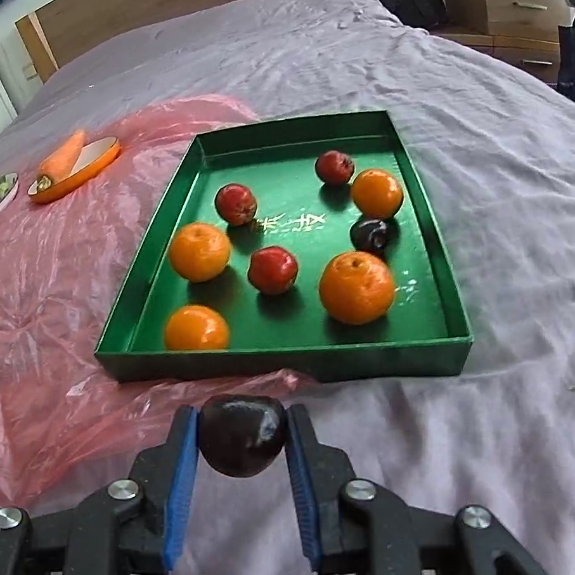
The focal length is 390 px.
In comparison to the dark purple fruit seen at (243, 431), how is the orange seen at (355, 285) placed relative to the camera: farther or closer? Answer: farther
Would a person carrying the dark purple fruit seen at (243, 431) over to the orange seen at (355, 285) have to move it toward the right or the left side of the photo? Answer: right
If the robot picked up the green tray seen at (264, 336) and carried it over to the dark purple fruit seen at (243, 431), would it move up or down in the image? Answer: down
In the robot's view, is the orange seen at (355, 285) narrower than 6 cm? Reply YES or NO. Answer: YES
